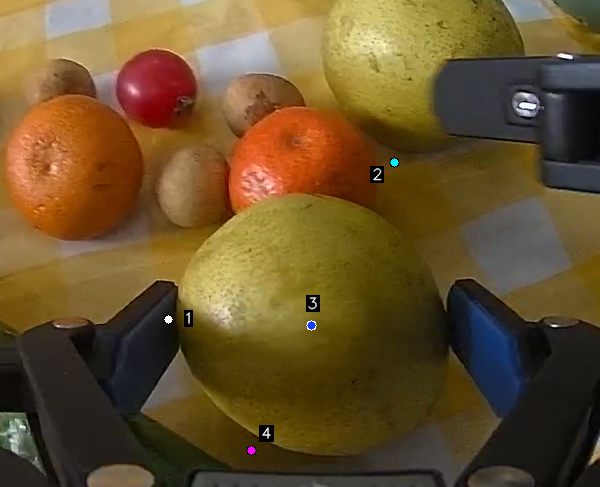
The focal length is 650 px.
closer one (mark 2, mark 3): mark 3
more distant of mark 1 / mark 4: mark 4
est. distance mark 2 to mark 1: 11.4 centimetres
